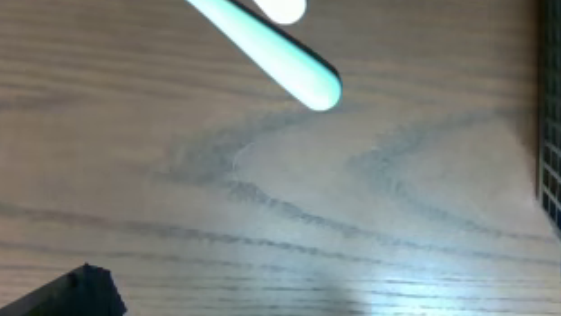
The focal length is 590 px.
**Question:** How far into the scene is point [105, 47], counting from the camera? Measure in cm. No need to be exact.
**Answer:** ~32 centimeters.

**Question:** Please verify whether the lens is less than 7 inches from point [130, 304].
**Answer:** No.

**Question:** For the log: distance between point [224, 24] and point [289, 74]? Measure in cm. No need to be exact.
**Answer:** ~4 centimeters.

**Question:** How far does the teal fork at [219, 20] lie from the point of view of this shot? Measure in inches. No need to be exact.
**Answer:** ~12 inches.

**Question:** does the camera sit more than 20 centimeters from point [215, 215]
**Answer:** Yes.

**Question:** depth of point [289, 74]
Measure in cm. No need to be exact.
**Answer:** ~31 centimeters.

